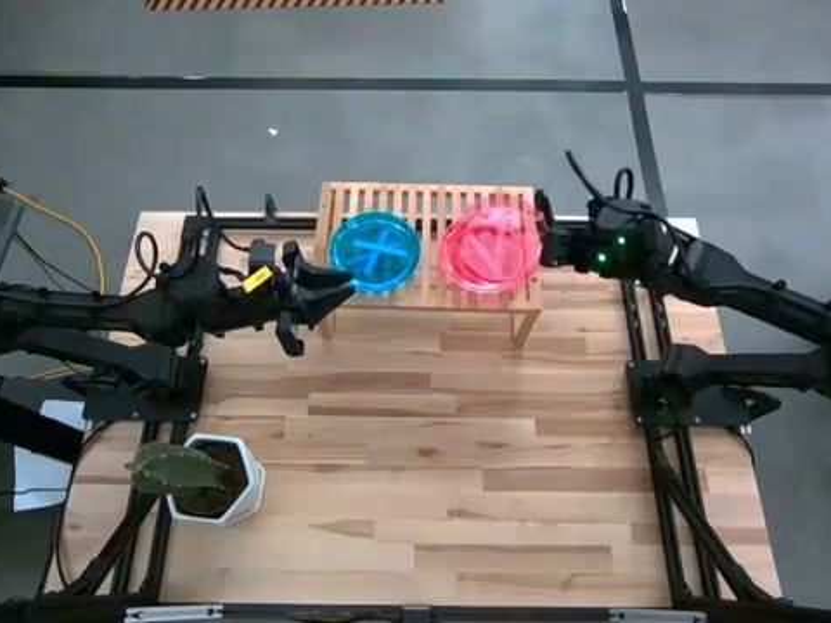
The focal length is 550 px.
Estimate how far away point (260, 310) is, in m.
0.719
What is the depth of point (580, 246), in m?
0.820
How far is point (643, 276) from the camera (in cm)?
74.8
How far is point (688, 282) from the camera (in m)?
0.698
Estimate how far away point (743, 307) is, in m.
0.703
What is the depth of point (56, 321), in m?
0.701
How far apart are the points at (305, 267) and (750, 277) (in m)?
0.573
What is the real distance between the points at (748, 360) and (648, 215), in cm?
31.7
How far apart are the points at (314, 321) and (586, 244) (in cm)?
41.1
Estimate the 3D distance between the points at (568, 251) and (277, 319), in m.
0.424
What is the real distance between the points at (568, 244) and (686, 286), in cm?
16.8
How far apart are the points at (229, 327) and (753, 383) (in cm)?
76.6
